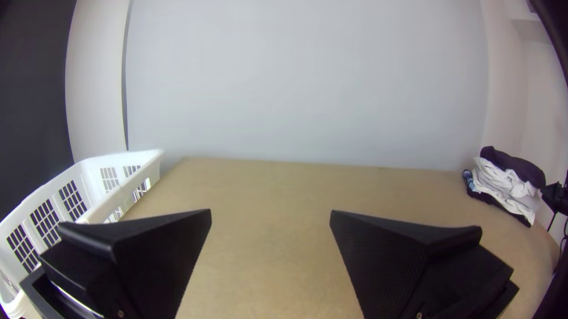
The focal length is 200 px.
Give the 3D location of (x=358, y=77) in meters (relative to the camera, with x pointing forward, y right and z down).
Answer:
(0.624, 0.311, -0.304)

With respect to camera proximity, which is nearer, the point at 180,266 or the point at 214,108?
the point at 180,266

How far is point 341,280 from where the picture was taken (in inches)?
8.13

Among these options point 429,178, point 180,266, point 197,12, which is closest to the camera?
point 180,266

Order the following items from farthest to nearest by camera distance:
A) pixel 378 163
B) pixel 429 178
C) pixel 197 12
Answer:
1. pixel 378 163
2. pixel 197 12
3. pixel 429 178

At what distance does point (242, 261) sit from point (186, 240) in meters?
0.180

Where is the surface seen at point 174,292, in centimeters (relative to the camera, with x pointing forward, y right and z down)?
(6.4, -3.9, 5.2)

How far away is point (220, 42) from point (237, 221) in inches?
23.95

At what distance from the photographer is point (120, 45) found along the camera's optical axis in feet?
1.994

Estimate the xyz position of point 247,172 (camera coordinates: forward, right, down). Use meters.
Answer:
(0.484, -0.054, 0.022)

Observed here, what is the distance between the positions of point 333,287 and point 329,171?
1.155 ft

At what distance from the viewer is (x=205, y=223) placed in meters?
0.098

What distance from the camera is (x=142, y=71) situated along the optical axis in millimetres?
656

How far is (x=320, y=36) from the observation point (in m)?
0.583

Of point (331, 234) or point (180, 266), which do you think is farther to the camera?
point (331, 234)

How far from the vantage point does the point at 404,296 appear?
0.045 meters

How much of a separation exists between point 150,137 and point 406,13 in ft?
3.864

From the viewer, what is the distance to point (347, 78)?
62.9cm

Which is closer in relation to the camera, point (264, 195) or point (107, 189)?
point (264, 195)

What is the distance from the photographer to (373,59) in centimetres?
59.4

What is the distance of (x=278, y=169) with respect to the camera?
51.4 centimetres

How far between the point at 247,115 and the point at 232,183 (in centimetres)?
34.6

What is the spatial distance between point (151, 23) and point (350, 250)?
0.943m
